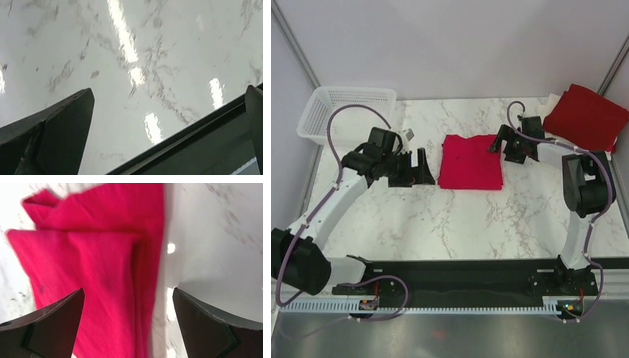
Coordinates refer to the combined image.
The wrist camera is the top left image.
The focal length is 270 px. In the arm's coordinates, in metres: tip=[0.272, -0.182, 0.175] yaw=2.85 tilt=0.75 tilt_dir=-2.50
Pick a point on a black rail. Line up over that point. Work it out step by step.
Black rail: pixel (235, 167)
Where the gripper would land: (96, 38)
Offset right in the picture: about 0.229 m
Offset up in the picture: about -0.268 m
Picture right, in the arm's axes = (cos(yaw), sin(yaw)) = (cos(2.85), sin(2.85)) = (-0.958, 0.287)
Picture up, in the arm's axes = (-sin(yaw), cos(yaw)) = (-0.287, -0.958)
Move = offset right * picture right + offset up * picture up = 0.229 * (-0.958, 0.287) + (-0.268) * (-0.287, -0.958) = (-0.142, 0.322) m
New position = tip + move = (0.272, -0.182) + (-0.142, 0.322) = (0.130, 0.140) m
Length of the move = sqrt((-0.142)^2 + 0.322^2) = 0.352 m
Already lined up (within 0.02 m)? 0.352 >= 0.02, so no
